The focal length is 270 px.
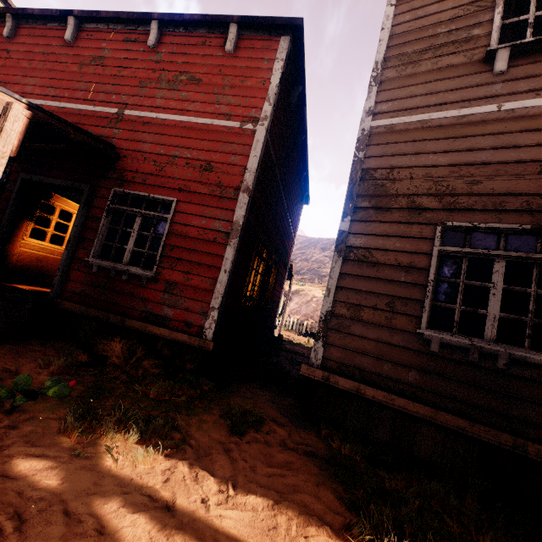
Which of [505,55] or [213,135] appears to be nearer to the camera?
[505,55]

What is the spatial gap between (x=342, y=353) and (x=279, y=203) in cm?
488

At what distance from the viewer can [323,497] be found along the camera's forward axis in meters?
2.35

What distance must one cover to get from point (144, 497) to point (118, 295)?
150 inches

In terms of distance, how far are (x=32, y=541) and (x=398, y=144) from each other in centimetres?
543

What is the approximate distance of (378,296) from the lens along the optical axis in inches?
150

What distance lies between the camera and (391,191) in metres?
4.04

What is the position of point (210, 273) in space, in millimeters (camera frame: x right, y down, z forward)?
(-1065, 52, 4766)

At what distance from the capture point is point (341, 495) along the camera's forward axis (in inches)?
96.0

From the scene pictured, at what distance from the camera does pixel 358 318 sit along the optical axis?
3865 mm

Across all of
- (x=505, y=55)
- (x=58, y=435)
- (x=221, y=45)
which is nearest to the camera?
(x=58, y=435)

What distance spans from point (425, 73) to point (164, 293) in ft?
18.3

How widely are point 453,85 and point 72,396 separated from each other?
6.46 meters

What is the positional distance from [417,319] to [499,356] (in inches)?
34.4

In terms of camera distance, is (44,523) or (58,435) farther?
(58,435)

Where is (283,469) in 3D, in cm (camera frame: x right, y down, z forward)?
(12, 192, 262)

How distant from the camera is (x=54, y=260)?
260 inches

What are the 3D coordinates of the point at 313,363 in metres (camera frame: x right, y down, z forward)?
(0.63, 1.37, 4.00)

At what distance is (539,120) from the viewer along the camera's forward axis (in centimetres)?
338

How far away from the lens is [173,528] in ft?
5.56

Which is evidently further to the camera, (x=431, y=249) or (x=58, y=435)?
(x=431, y=249)

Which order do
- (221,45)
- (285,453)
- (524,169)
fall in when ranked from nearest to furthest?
1. (285,453)
2. (524,169)
3. (221,45)

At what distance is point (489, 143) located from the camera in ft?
11.7
